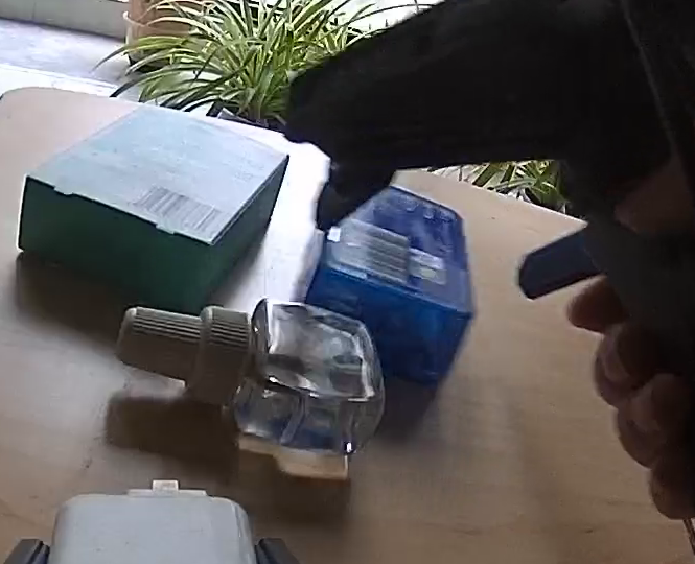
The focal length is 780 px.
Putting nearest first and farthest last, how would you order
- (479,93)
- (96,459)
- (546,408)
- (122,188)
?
1. (479,93)
2. (96,459)
3. (122,188)
4. (546,408)

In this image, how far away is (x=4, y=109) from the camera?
0.358 metres

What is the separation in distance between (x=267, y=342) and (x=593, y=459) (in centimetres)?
13.6

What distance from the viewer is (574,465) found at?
0.867 feet

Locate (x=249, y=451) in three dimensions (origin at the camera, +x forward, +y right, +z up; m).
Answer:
(0.215, -0.027, -0.048)

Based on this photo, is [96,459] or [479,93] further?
[96,459]

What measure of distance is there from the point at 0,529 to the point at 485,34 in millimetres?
159

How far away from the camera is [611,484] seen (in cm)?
26.3

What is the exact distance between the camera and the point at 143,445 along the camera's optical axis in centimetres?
20.3

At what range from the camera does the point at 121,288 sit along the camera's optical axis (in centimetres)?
25.3

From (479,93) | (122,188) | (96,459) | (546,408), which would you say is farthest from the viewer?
(546,408)

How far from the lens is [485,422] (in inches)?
10.50

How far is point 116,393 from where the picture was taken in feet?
0.708

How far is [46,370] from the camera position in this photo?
8.41 inches

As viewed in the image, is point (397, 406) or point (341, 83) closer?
point (341, 83)

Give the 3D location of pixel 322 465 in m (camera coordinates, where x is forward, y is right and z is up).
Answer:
(0.218, -0.006, -0.052)

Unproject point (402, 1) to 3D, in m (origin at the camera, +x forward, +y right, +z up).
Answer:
(1.836, 0.162, 0.685)

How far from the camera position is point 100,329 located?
0.238 meters

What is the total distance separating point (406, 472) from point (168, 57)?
3.877 feet

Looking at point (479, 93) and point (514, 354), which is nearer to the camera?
point (479, 93)

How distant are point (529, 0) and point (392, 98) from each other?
0.142ft

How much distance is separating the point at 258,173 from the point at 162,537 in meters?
0.189

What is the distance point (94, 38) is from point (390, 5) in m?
0.709
